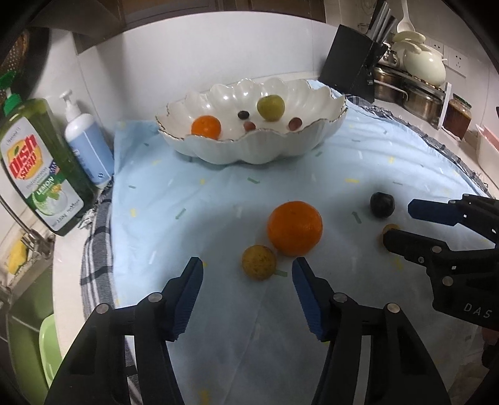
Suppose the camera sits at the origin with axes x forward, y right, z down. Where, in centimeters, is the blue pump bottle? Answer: [20.5, -24.1, -10.0]
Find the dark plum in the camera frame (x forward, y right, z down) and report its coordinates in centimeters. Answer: [15.5, 13.3, -0.7]
